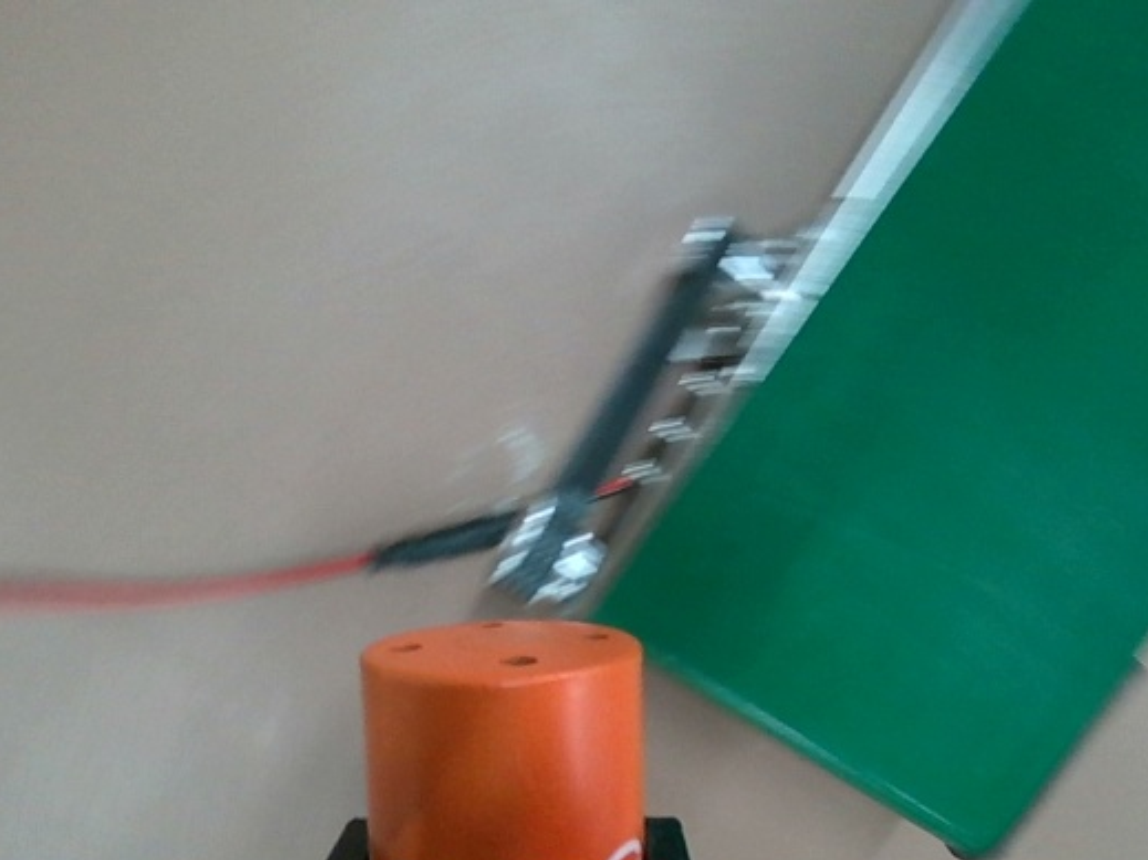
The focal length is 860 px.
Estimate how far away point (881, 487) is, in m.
0.23
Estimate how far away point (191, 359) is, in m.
0.27
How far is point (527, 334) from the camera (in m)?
0.28
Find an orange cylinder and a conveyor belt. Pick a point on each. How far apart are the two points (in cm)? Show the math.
Orange cylinder: pixel (501, 832), depth ≈ 11.5 cm
Conveyor belt: pixel (983, 418), depth ≈ 23.2 cm
Offset across the image ≈ 14.2 cm
Depth offset = 23.2 - 11.5 = 11.7 cm
Distance = √(offset across the image² + depth offset²) = √(14.2² + 11.7²) = 18.4 cm
